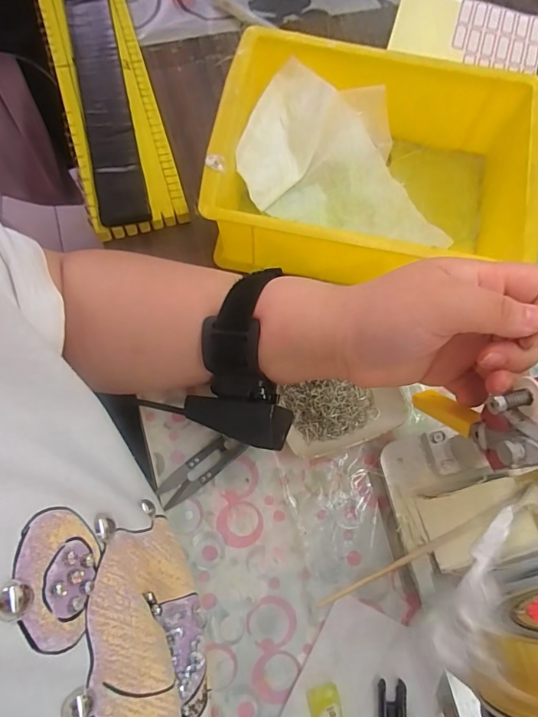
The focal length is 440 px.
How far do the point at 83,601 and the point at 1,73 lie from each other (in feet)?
2.221

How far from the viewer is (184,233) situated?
0.410m

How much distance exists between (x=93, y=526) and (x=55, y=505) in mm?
25

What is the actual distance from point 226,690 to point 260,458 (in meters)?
0.162

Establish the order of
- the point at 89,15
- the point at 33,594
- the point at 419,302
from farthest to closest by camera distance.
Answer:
the point at 89,15
the point at 419,302
the point at 33,594

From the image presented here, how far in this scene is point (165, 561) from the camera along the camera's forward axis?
9.41 inches

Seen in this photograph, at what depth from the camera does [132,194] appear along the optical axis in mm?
387

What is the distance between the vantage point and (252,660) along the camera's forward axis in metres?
0.283

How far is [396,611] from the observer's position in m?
0.294

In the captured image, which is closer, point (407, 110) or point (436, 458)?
point (436, 458)

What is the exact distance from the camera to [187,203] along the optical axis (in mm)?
404

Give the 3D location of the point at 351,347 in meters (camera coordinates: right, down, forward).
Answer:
(0.045, -0.004, 0.238)

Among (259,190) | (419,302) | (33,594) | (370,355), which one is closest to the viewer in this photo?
(33,594)

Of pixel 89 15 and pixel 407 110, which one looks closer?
pixel 407 110

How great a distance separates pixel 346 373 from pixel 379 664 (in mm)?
207

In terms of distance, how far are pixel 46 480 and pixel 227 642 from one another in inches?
7.44

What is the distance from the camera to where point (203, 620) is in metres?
0.256

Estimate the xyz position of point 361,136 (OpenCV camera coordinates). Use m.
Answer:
(0.078, -0.182, 0.395)

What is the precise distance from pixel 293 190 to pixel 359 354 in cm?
22.6

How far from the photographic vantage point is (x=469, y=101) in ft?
1.279

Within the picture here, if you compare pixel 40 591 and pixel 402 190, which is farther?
pixel 402 190

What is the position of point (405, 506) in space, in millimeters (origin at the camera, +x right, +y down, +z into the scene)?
(98, 107, 301)

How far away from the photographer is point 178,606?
0.815 feet
